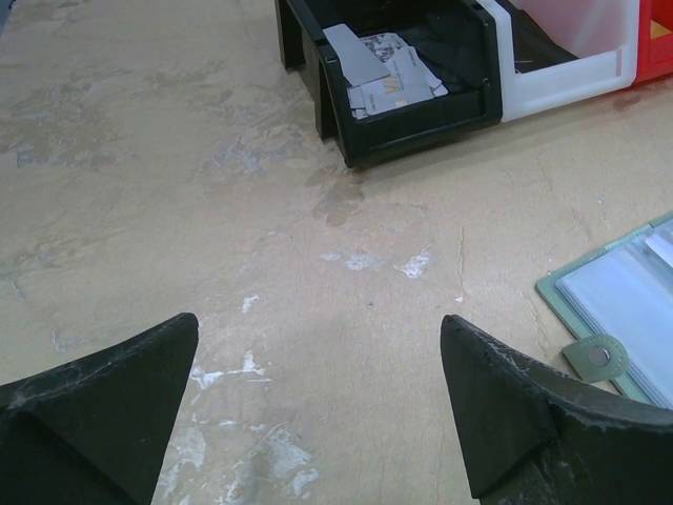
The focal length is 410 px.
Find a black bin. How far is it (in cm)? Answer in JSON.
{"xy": [456, 26], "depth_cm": 30.0}
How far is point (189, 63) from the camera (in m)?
0.36
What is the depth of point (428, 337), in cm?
24.0
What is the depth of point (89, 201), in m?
0.28
